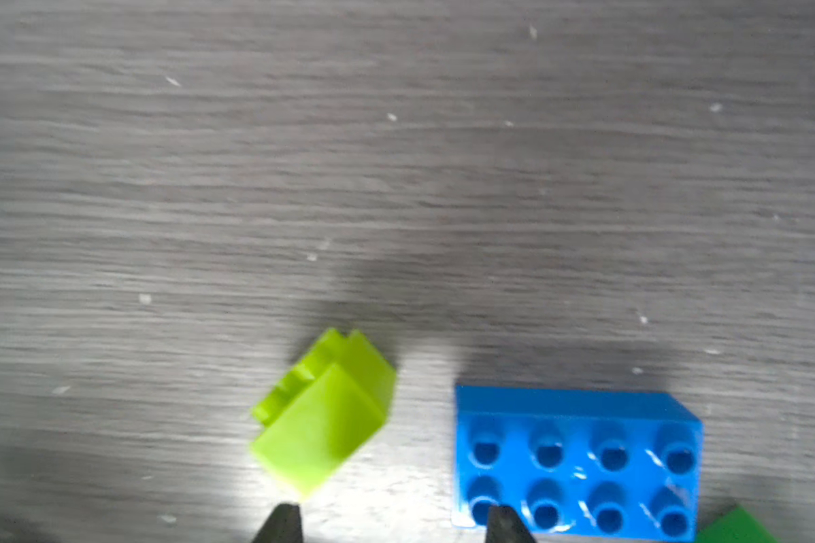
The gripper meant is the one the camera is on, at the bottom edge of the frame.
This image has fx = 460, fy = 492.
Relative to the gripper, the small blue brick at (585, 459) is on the right.
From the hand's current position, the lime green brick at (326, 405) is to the left.
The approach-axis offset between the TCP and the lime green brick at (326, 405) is 27 millimetres.
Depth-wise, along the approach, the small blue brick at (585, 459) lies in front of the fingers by 23 millimetres.
